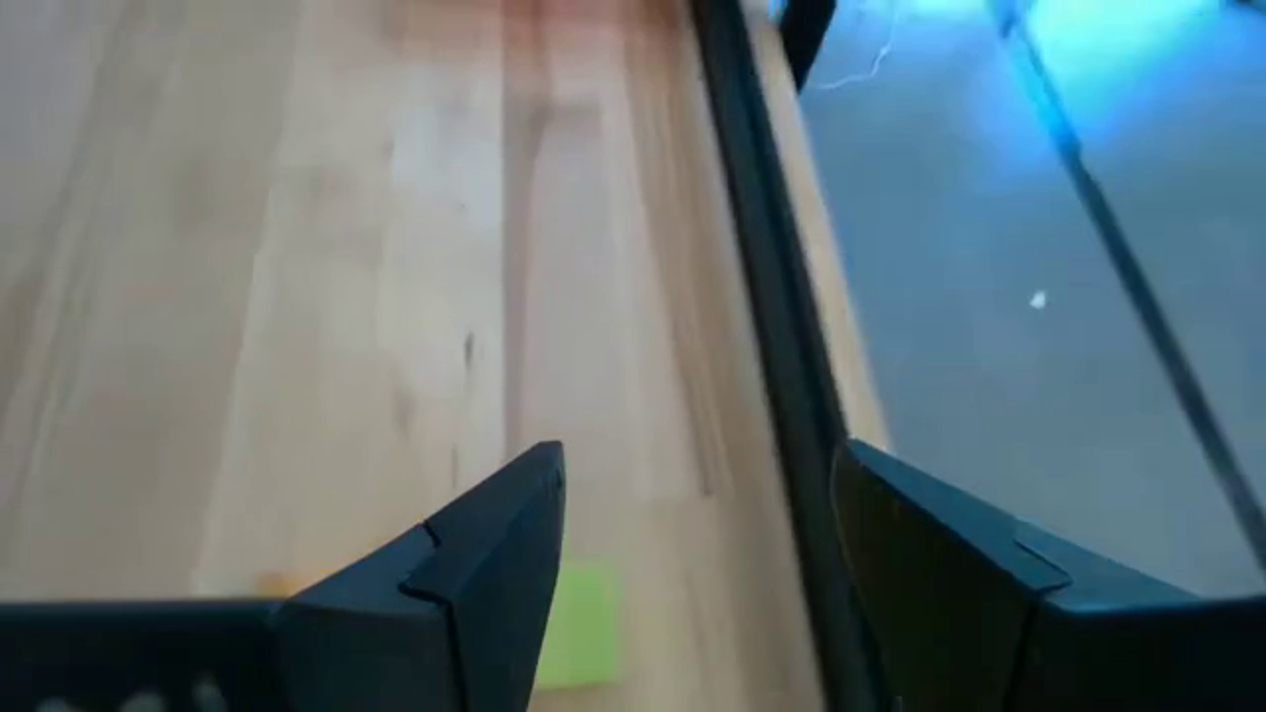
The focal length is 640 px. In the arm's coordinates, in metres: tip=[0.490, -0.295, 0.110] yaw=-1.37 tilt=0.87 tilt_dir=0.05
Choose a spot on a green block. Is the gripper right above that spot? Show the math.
Green block: pixel (578, 663)
Spot straight below the gripper: (616, 579)
Error right in the picture ≈ -0.013 m
Error up in the picture ≈ -0.026 m
Picture right, in the arm's axes = (cos(yaw), sin(yaw)) = (cos(-1.37), sin(-1.37)) = (0.199, -0.980)
Picture up, in the arm's axes = (-sin(yaw), cos(yaw)) = (0.980, 0.199)
Move = error right × picture right + error up × picture up = -0.013 × (0.199, -0.980) + (-0.026) × (0.980, 0.199) = (-0.028, 0.008) m
New position = tip + move = (0.490, -0.295) + (-0.028, 0.008) = (0.462, -0.287) m
Length of the move = √((-0.028)² + 0.008²) = 0.029 m
Lined up (within 0.02 m)? 0.029 ≥ 0.02, so no
